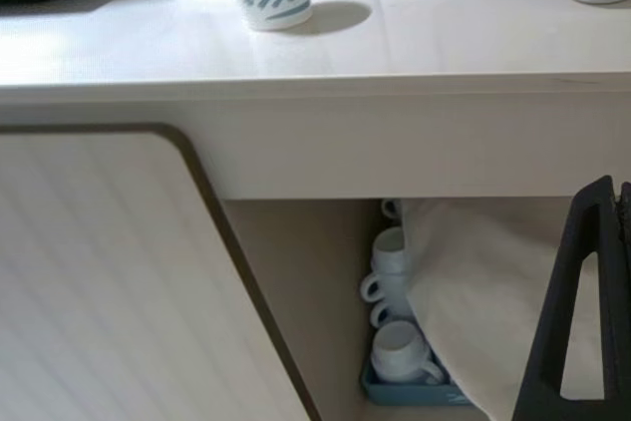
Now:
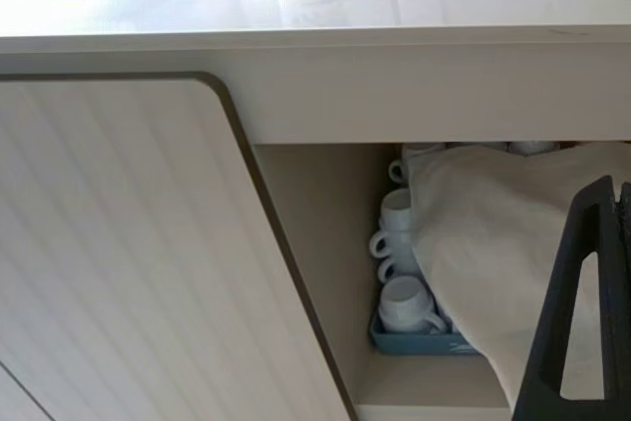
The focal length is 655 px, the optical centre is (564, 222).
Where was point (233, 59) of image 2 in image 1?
[198, 109]
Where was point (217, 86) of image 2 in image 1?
[179, 140]
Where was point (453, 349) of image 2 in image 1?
[450, 400]
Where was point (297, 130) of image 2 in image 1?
[270, 184]
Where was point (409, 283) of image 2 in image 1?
[403, 329]
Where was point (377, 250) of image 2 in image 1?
[369, 294]
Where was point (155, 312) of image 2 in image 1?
[123, 373]
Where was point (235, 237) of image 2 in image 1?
[207, 298]
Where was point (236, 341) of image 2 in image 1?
[213, 402]
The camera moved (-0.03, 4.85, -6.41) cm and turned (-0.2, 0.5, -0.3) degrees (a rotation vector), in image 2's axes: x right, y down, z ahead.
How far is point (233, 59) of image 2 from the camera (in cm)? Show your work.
Same point in image 1: (198, 109)
Lens distortion: small
With the camera's turn undone = (198, 109) rotated by (0.2, -0.5, 0.3) degrees = (191, 104)
Disparity in y = 104 - 59 = 45 px
Pixels from centre = 104 - 222 = -118 px
Depth = (focal length * move down - pixels from centre * move ahead) / disparity = (655 * 4.85 - (-118) * (-6.41)) / 45 = (3176.75 - 756.38) / 45 = 2420.37 / 45 = 53.8 cm
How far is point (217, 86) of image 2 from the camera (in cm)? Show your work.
Same point in image 1: (179, 140)
Lens distortion: small
With the camera's turn undone = (179, 140) rotated by (0.2, -0.5, 0.3) degrees = (172, 135)
Disparity in y = 135 - 86 = 49 px
Pixels from centre = 135 - 222 = -87 px
Depth = (focal length * move down - pixels from centre * move ahead) / disparity = (655 * 4.85 - (-87) * (-6.41)) / 49 = (3176.75 - 557.67) / 49 = 2619.08 / 49 = 53.5 cm
